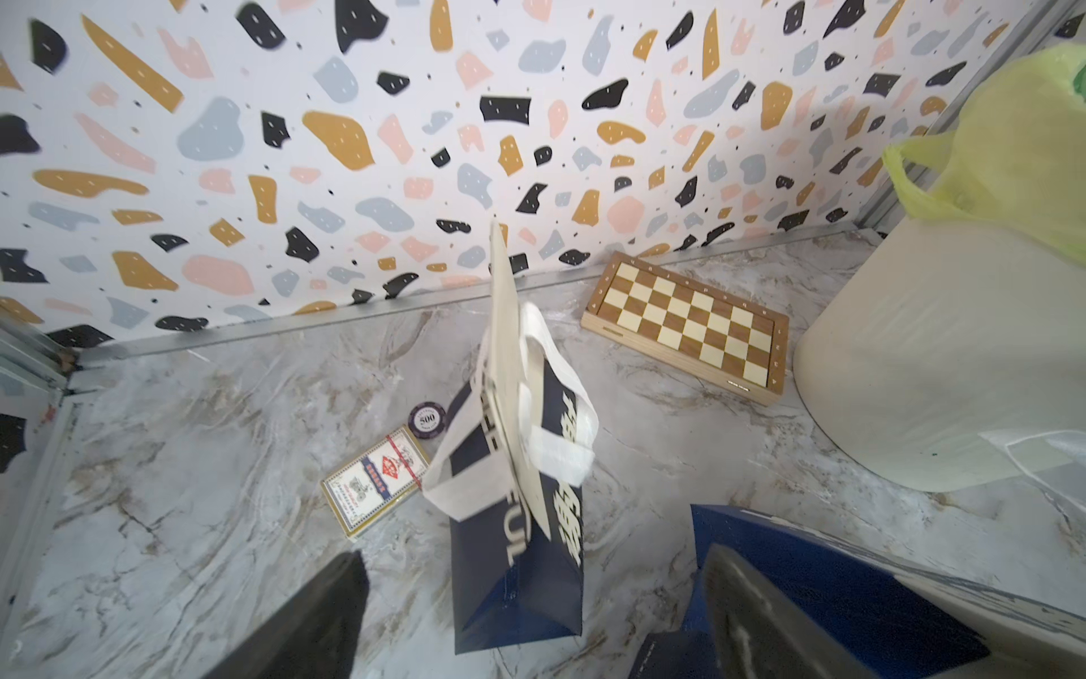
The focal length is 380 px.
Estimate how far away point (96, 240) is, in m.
0.334
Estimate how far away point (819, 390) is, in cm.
43.0
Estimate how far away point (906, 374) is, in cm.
34.2
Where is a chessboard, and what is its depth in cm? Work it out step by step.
Pixel: (699, 329)
Endpoints: (597, 286), (784, 364)
Size in pixels = √((784 - 597)² + (364 - 286)²) = 203 px
Physical size ≈ 23.2 cm
Distance from the camera = focal length · physical size / size in pixels = 380 · 23.2 / 203 = 43.4 cm
